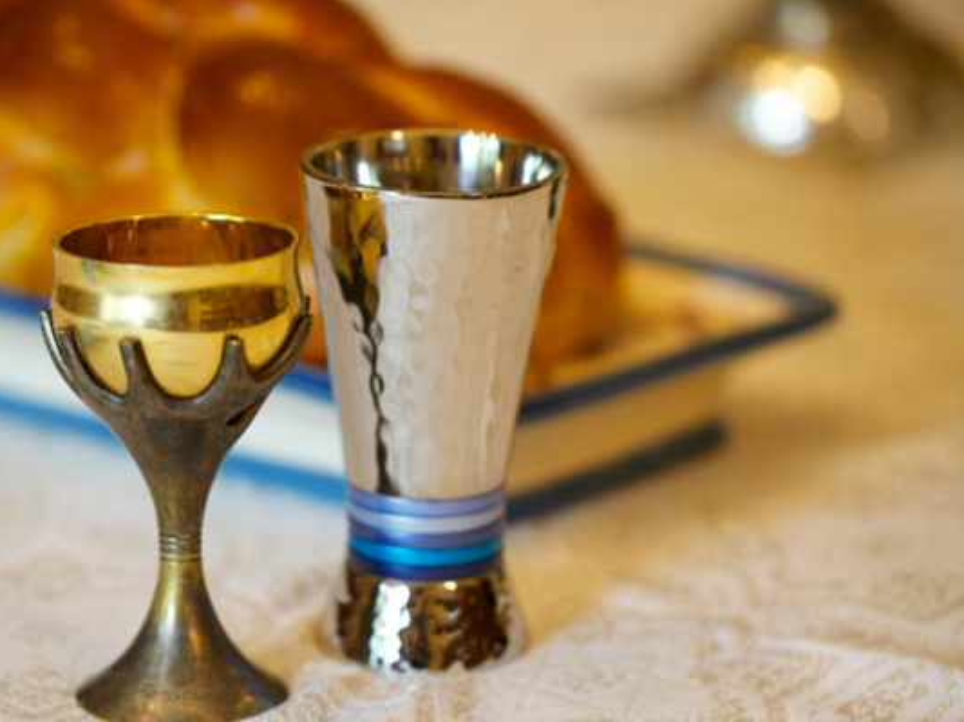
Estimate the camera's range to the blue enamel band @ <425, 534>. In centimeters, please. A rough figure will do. Roughly 63 cm.
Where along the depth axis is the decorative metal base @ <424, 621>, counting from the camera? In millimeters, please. Roughly 634 mm.
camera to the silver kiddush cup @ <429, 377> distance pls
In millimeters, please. Roughly 613 mm.
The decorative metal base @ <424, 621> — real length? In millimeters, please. Roughly 50 mm.
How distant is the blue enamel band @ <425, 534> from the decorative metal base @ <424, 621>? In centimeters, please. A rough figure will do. Roughly 2 cm.
